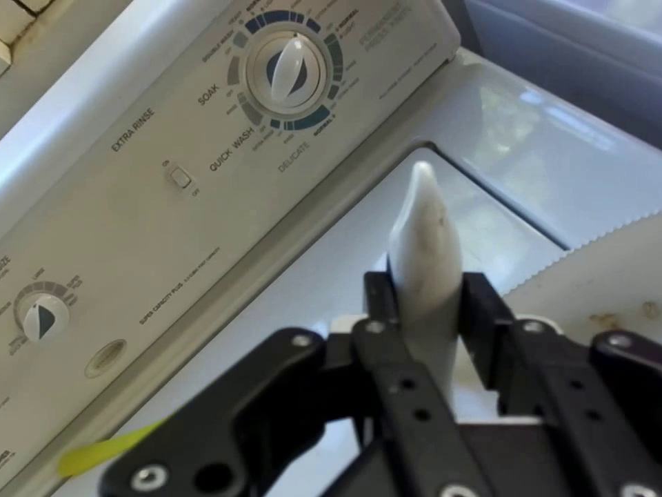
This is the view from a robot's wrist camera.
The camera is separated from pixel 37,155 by 15 inches.
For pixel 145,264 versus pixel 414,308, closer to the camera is pixel 414,308.
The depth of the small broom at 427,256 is 6 inches.
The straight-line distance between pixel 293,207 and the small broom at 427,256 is 12 inches.
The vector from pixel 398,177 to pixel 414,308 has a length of 11 inches.
